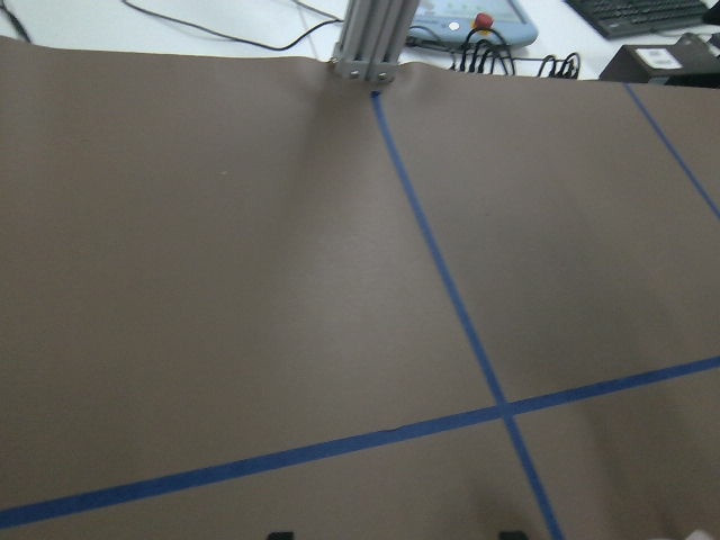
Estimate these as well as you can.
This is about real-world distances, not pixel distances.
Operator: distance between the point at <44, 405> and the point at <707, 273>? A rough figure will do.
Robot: 22 in.
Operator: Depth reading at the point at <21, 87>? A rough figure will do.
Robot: 16 in.
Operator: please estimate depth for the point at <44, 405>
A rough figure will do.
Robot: 12 in.
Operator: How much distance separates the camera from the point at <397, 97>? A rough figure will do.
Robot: 20 in.
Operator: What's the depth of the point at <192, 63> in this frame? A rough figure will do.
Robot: 19 in.
